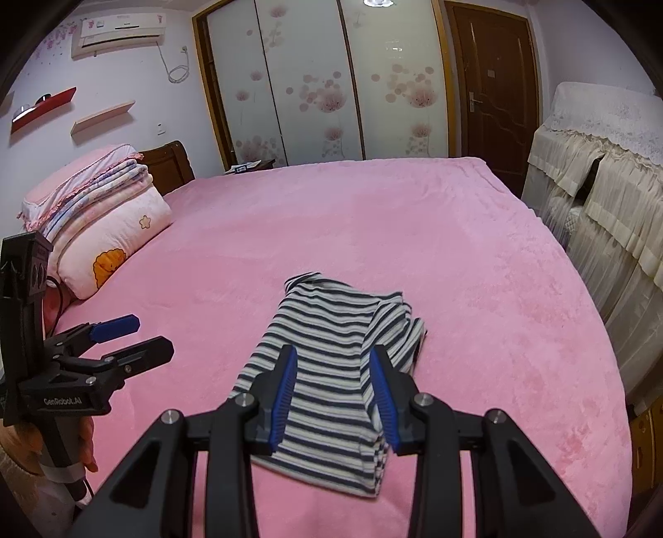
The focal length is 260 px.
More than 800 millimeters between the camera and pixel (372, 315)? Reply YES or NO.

NO

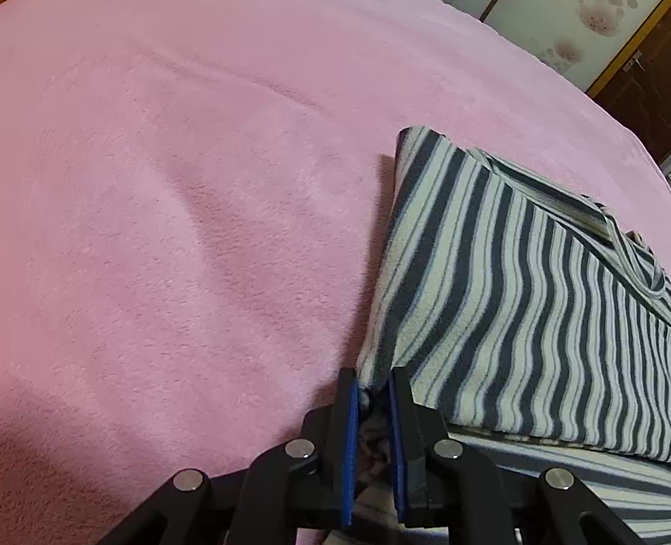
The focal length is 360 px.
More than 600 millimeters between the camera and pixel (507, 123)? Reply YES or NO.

NO

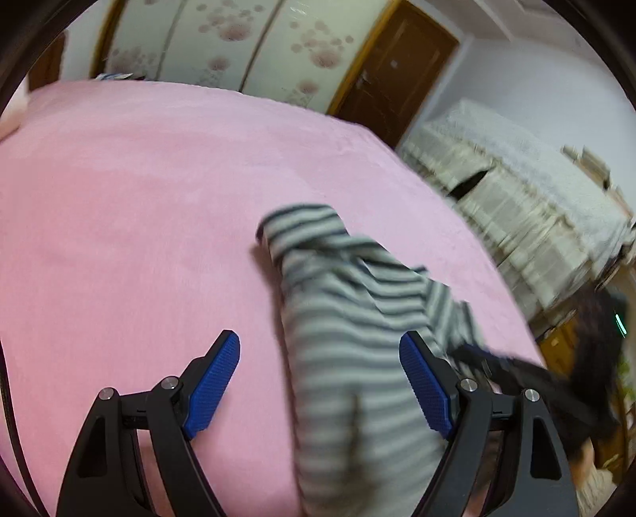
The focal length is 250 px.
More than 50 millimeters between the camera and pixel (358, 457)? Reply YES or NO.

YES

